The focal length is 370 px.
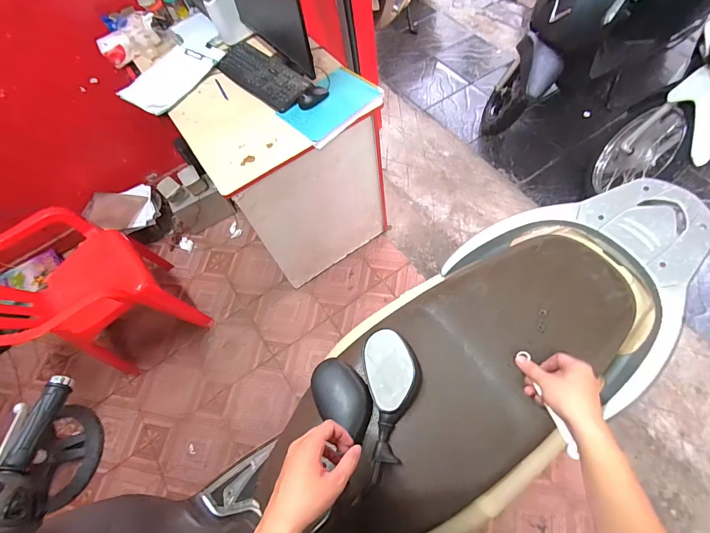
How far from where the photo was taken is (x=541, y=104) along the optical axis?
2.094 m

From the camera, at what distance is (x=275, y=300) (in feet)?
5.502

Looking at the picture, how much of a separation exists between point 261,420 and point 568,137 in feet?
7.192

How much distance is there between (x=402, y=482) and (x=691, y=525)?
1.230 metres

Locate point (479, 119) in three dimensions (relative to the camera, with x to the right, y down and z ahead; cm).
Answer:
(71.8, -84.6, 214.3)

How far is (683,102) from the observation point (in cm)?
146.2

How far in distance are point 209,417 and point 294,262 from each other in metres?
0.694

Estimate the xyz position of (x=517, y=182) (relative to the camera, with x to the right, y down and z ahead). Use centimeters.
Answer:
(85.2, -44.0, 194.8)

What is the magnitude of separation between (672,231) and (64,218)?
66.29 inches

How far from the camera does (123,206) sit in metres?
1.772

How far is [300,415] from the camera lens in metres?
0.775

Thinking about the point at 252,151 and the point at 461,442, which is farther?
the point at 252,151

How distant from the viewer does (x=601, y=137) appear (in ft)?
5.847

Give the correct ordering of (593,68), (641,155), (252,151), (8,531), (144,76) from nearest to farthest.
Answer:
(8,531), (252,151), (144,76), (641,155), (593,68)

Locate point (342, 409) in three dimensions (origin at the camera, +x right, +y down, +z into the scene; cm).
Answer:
(-2.2, 23.8, 61.9)

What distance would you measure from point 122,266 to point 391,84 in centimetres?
188.2

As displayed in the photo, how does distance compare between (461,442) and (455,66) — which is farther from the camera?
(455,66)

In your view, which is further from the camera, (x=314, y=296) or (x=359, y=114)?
(x=314, y=296)

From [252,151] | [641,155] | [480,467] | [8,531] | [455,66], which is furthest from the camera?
[455,66]

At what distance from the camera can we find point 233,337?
1618 mm

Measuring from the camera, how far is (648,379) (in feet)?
1.814

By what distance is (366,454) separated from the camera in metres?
0.608

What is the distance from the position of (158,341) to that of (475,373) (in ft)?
4.820
